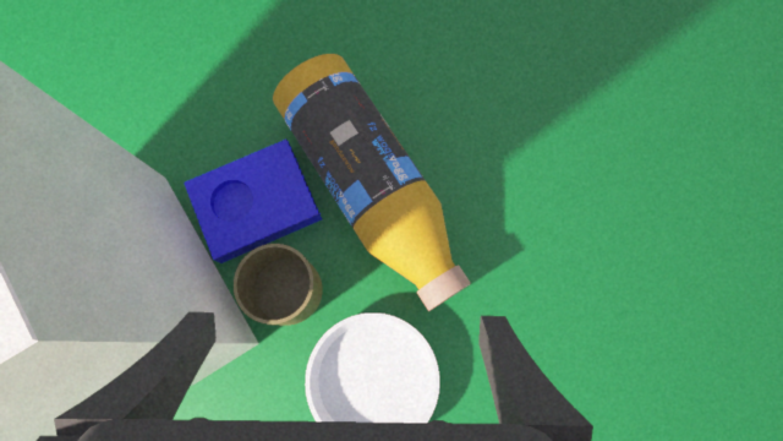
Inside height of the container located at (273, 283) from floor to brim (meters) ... 0.039
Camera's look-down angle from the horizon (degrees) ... 78
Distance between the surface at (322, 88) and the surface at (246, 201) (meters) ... 0.091
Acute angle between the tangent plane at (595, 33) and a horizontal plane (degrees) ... 0
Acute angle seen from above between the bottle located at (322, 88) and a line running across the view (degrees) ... 58
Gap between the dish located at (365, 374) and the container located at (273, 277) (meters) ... 0.017
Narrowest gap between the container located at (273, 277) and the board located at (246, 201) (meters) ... 0.012
